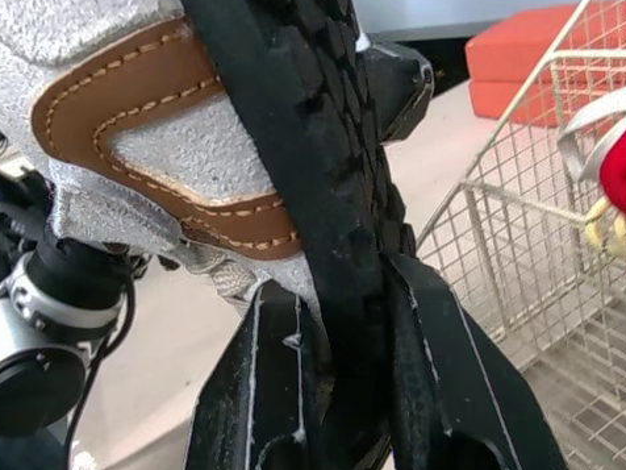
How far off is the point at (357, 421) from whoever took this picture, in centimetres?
8.9 centimetres
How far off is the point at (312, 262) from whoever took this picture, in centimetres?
7.8 centimetres
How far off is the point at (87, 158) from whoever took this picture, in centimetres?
8.4 centimetres
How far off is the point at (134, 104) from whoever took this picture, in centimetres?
7.7 centimetres
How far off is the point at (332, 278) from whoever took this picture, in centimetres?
7.9 centimetres
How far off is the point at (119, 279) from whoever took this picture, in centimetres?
29.4 centimetres
